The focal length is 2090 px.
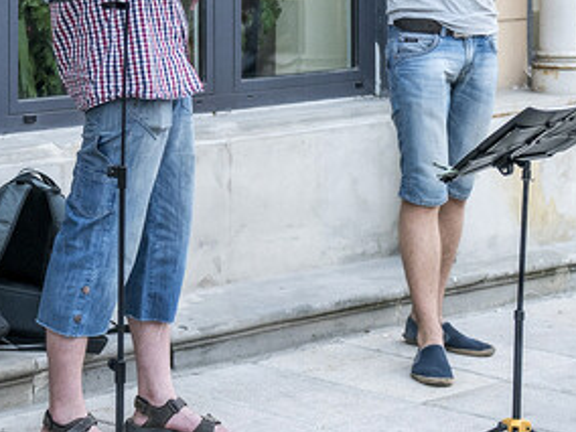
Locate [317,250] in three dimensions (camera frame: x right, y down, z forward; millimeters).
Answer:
(113, 133, 8098)

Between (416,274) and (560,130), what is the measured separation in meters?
1.71

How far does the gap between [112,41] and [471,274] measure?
8.72ft

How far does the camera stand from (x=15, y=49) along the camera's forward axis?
746cm

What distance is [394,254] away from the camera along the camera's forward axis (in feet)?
27.7

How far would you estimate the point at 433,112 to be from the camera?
283 inches

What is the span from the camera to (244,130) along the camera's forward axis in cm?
790

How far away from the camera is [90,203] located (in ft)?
19.6

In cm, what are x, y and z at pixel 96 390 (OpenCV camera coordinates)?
(-63, 57, 684)

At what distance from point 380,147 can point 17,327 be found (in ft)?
6.69

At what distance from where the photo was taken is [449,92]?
23.9ft

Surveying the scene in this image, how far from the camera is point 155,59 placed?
5917mm

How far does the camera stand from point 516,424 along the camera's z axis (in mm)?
5685

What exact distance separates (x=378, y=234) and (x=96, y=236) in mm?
2531

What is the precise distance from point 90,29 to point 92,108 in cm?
23

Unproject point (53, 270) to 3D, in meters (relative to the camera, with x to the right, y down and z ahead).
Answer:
(-0.68, 0.16, 6.03)

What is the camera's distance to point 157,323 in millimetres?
6272
